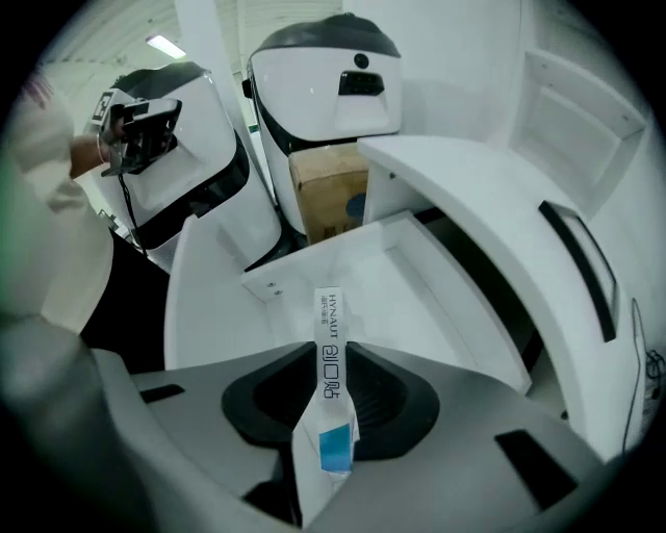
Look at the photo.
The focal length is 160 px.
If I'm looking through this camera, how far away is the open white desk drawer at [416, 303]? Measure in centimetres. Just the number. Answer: 24.1
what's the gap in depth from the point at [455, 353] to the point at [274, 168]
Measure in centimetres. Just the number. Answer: 34.0
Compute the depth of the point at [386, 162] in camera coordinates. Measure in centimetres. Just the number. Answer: 14.7
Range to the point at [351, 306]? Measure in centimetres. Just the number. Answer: 24.7
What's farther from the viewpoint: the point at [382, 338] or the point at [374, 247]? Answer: point at [374, 247]
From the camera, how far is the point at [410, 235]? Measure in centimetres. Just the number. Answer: 25.5
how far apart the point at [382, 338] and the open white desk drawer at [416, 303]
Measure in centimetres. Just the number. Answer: 8.4
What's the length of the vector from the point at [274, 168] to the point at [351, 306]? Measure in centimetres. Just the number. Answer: 58.8
